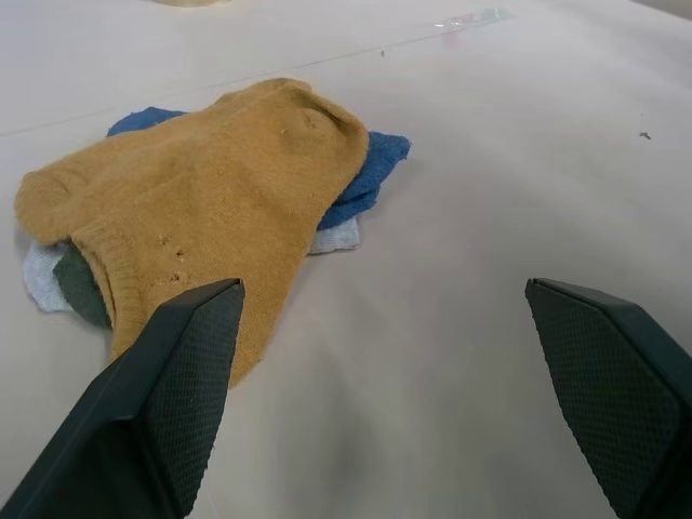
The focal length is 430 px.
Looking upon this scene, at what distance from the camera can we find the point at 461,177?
9.63 inches

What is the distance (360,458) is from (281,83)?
0.208m

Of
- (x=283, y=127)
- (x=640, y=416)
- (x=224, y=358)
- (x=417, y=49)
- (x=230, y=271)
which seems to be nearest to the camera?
(x=640, y=416)

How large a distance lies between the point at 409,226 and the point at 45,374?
6.56 inches

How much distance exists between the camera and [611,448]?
0.071 m

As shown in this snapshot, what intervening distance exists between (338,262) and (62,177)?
128 mm

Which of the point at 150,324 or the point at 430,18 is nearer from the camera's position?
the point at 150,324

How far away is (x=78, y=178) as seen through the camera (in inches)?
7.34

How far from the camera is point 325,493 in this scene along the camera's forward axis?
0.438 feet

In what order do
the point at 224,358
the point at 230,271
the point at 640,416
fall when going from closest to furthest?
the point at 640,416 < the point at 224,358 < the point at 230,271

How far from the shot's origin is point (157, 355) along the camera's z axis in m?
0.066

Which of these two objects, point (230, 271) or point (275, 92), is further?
point (275, 92)

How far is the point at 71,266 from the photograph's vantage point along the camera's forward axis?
165mm

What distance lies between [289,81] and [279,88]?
0.67 inches

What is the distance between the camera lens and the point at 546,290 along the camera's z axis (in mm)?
96

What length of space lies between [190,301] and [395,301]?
117 mm

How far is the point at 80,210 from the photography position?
17.6 centimetres

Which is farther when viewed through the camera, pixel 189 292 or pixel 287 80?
pixel 287 80

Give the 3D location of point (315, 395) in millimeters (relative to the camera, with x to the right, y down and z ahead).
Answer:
(-12, 48, 155)

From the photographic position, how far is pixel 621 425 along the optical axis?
69 mm

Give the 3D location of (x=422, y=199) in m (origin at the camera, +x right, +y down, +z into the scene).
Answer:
(0.041, -0.034, 0.231)

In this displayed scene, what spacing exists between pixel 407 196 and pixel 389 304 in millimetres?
74

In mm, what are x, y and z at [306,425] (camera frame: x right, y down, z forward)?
(-14, 57, 148)
